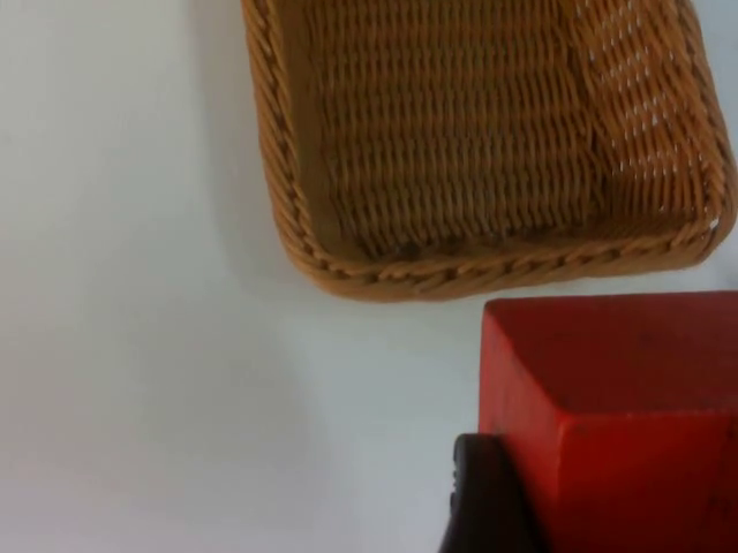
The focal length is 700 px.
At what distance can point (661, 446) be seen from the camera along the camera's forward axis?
0.084 meters

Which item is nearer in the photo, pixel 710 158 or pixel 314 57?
pixel 710 158

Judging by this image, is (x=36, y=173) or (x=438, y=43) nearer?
(x=36, y=173)

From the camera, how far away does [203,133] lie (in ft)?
1.113

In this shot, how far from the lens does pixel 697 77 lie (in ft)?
1.019

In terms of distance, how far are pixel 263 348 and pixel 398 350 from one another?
0.204 feet

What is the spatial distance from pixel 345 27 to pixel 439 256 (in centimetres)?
12.8

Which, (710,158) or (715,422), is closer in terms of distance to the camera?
(715,422)

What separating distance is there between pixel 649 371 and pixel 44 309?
28.1 cm

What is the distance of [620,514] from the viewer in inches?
3.45

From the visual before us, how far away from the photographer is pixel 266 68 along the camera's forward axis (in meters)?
0.281

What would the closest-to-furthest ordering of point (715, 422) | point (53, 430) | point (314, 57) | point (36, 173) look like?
1. point (715, 422)
2. point (53, 430)
3. point (36, 173)
4. point (314, 57)

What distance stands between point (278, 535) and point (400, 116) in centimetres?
20.2

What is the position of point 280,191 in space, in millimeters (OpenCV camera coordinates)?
(-36, -38, 271)

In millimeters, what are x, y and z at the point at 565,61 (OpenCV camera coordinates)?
(98, -116, 364)

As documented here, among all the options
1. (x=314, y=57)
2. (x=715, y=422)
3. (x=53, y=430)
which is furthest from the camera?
(x=314, y=57)

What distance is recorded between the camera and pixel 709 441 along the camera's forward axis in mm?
84

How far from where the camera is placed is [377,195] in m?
0.334

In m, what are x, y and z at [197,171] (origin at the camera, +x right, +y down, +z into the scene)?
(-0.083, -0.056, 0.335)

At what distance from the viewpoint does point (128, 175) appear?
0.329 metres

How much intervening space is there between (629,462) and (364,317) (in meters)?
0.248

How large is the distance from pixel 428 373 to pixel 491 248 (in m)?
0.065

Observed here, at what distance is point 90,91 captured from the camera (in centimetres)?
33.6
